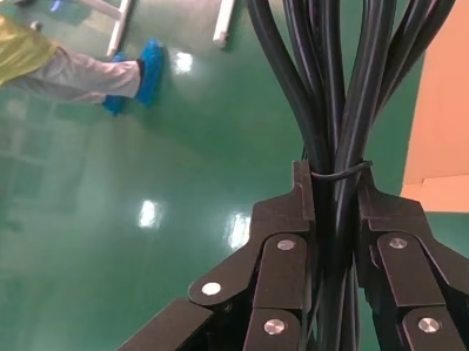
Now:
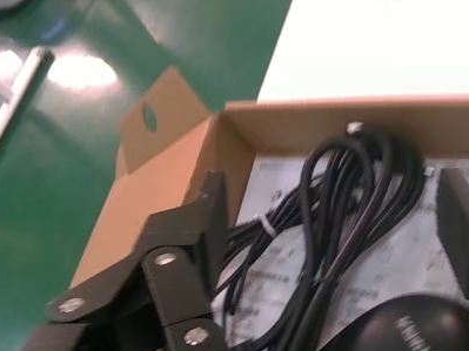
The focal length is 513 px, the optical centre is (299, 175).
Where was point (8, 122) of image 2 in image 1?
[232, 11]
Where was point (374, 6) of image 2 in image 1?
out of view
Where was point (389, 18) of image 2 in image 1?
out of view
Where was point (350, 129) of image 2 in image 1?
out of view
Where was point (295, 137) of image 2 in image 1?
out of view
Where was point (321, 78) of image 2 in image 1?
out of view
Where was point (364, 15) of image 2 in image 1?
out of view
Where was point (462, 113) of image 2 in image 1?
out of view
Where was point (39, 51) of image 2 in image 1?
out of view
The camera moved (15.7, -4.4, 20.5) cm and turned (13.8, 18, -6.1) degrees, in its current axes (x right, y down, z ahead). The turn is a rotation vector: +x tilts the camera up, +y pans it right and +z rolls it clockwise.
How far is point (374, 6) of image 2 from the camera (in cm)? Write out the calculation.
Same point in image 1: out of view, so can't triangulate
Depth ≈ 39.6 cm
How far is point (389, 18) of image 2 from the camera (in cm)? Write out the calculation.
Same point in image 1: out of view, so can't triangulate
Depth ≈ 38.5 cm
